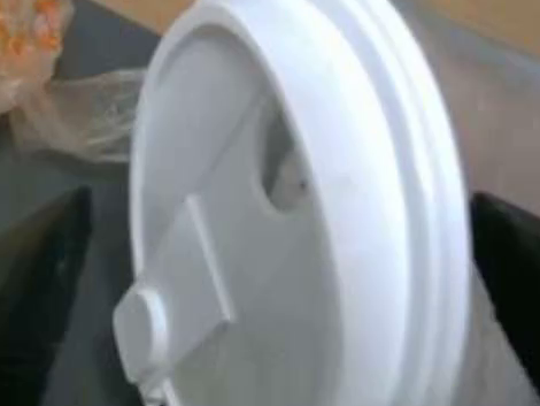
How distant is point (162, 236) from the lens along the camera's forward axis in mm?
125

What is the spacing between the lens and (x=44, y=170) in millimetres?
183

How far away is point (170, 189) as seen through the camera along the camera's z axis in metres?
0.124

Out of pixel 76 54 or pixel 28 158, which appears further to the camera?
pixel 76 54

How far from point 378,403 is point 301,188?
2.9 cm

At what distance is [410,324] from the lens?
0.289 ft

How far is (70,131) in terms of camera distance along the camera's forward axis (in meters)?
0.190

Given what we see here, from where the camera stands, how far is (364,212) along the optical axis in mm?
86

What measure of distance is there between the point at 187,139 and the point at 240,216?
0.020 metres

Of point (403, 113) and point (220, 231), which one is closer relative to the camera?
point (403, 113)

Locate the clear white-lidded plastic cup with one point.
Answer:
(322, 239)

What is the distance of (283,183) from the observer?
102 millimetres

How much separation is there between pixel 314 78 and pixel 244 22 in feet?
0.053

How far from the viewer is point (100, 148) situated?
0.625 ft

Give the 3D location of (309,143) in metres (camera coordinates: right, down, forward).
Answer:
(0.006, -0.007, 0.086)

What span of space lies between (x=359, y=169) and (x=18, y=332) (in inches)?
2.41

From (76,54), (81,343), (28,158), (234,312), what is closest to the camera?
(234,312)

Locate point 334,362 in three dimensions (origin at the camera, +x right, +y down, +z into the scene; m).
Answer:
(0.010, 0.019, 0.089)
